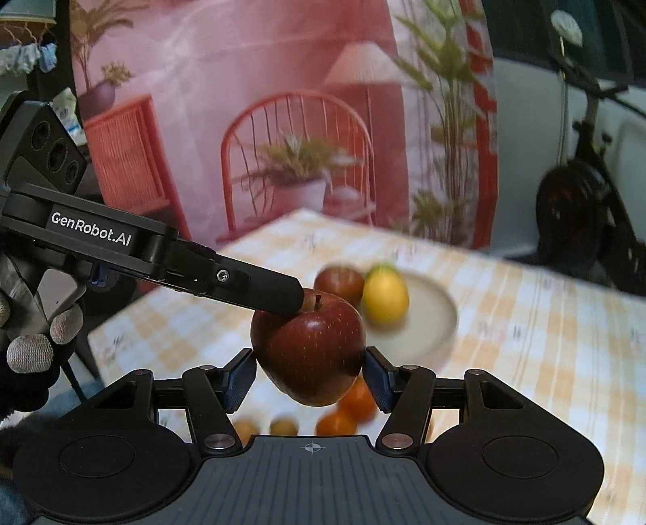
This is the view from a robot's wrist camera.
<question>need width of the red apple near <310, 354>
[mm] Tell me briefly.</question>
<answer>Somewhere near 49 mm.</answer>
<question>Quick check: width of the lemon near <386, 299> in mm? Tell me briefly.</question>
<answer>Maybe 55 mm.</answer>
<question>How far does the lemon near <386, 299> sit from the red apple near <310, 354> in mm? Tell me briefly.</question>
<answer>I'd say 236 mm.</answer>
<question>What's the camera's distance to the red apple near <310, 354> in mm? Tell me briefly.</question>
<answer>The camera is 121 mm from the red apple near <310, 354>.</answer>
